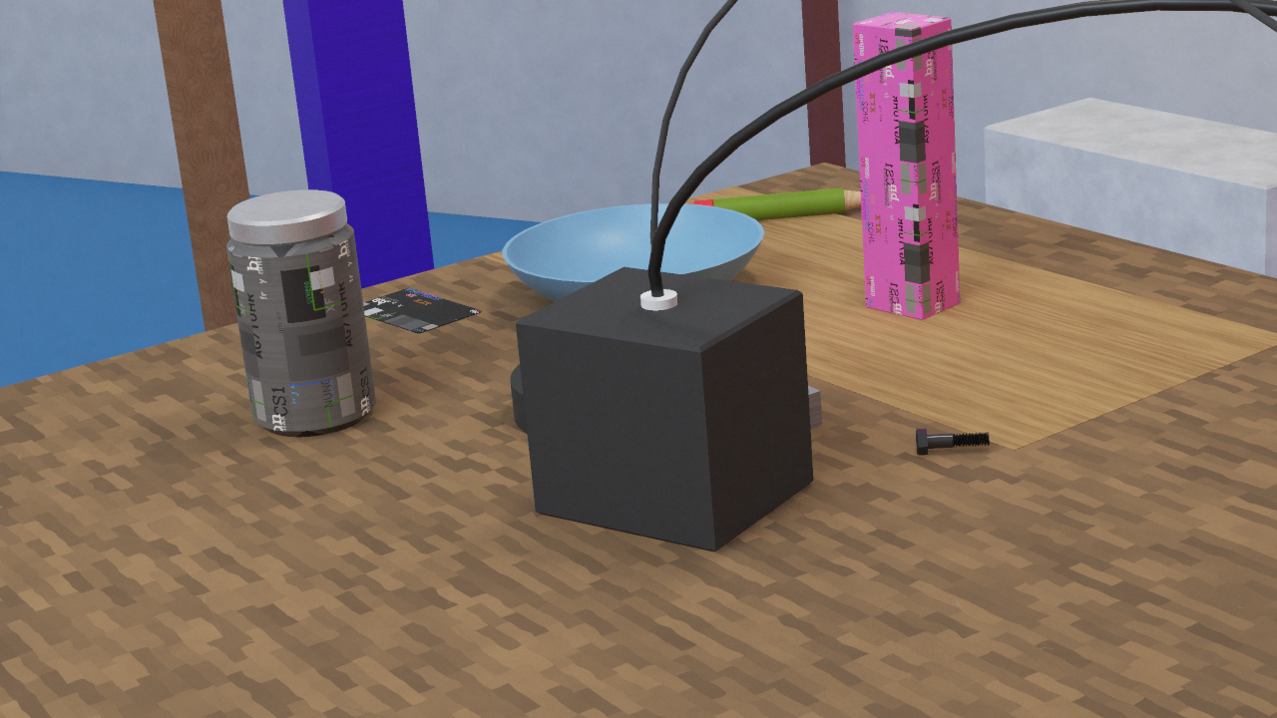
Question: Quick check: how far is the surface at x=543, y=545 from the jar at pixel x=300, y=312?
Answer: 0.23 m.

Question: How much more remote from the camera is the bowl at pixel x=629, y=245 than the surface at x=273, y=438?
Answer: 0.25 m.

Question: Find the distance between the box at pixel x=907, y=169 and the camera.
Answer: 1.35 m.

